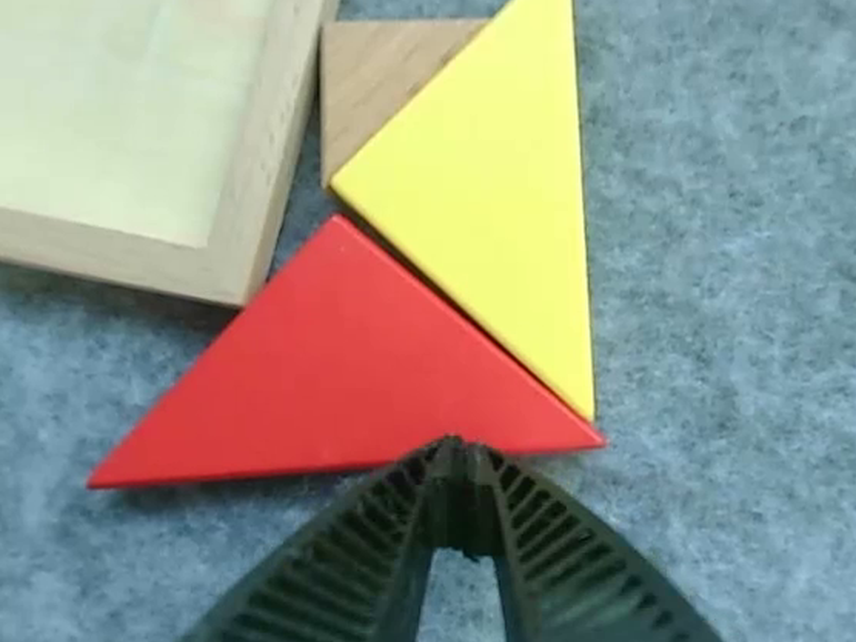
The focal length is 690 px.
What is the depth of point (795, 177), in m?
0.14
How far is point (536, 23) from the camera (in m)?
0.14
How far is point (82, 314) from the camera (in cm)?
13.7
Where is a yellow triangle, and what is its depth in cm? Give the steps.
Location: (470, 179)
Edges: (344, 200), (581, 187)
Apparent span = sqrt((581 - 344)^2 + (200 - 187)^2) = 237 px
Physical span ≈ 4.6 cm
Distance = focal length * physical span / apparent span = 690 * 4.6 / 237 = 13.4 cm
